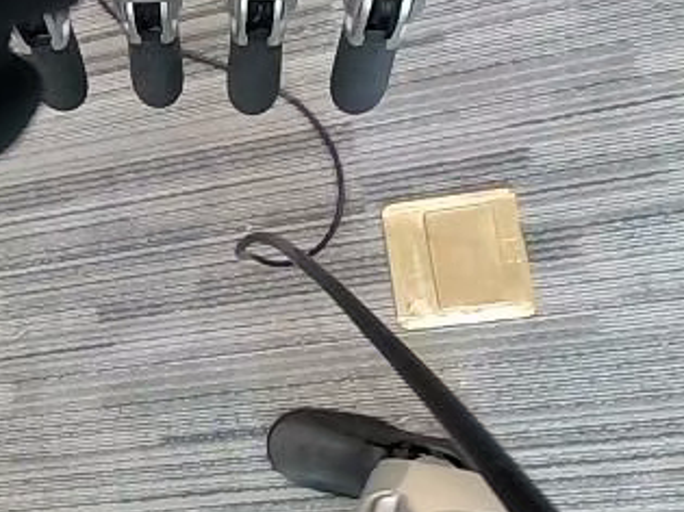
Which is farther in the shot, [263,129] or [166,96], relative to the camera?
[263,129]

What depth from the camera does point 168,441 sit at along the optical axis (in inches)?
22.82

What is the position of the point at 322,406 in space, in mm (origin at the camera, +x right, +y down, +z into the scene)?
(-17, 127, 582)

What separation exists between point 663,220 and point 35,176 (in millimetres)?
536

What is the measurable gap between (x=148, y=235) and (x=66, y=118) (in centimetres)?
14.0

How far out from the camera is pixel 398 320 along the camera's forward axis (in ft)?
1.929

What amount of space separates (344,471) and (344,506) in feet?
0.130

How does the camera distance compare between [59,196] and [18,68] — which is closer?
[18,68]

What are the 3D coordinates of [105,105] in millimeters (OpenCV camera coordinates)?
(-218, -141, 609)

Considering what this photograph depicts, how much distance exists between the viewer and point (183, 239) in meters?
0.596

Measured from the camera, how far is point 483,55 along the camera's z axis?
61.6cm

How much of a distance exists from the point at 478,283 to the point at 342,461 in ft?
0.597

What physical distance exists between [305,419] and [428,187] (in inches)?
8.68

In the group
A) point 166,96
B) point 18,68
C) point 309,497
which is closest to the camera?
point 18,68

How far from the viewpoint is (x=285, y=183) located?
1.969 ft

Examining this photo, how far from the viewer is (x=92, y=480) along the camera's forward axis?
1.893 feet

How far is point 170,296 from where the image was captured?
0.591 m

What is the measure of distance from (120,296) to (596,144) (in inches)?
16.48

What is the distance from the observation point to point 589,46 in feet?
2.030

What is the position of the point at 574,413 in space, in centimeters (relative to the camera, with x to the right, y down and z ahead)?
(17.9, 12.5, 59.2)

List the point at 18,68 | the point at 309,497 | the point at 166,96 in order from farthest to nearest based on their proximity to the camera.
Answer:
1. the point at 309,497
2. the point at 166,96
3. the point at 18,68

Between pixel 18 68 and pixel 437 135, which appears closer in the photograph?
pixel 18 68

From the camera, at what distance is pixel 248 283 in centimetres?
59.1
